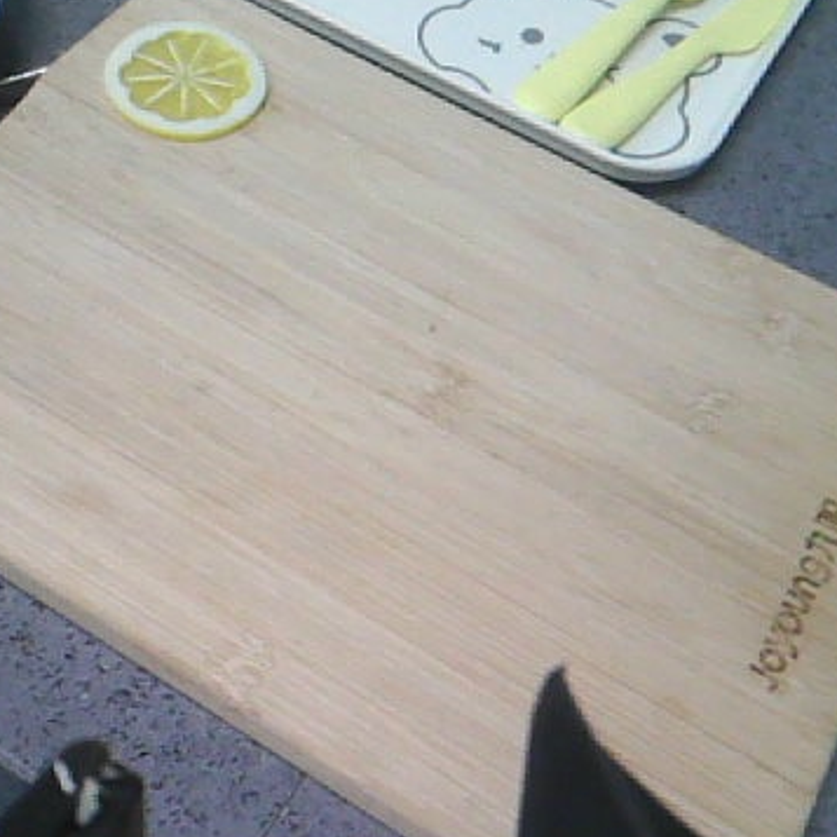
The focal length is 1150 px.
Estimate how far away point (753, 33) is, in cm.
48.1
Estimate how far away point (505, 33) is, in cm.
47.1
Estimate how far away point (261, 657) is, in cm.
30.7
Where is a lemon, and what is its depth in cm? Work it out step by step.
Location: (186, 80)
Opposite edges: (106, 80), (266, 80)
Span in the image = 266 - 106 = 160 px
True span ~ 5.6 cm
Depth = focal length * true span / span in the image = 1150 * 5.6 / 160 = 40.2 cm
